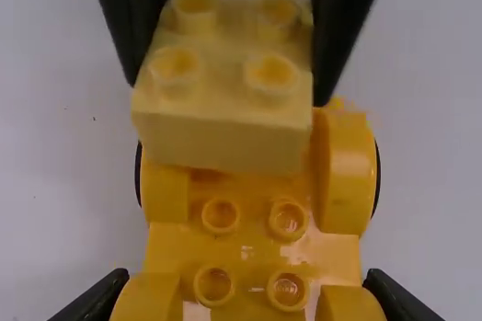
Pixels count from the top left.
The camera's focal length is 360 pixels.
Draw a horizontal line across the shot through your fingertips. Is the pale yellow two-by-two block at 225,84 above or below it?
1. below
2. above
2

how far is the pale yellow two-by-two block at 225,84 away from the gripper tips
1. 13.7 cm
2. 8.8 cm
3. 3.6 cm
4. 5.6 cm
4

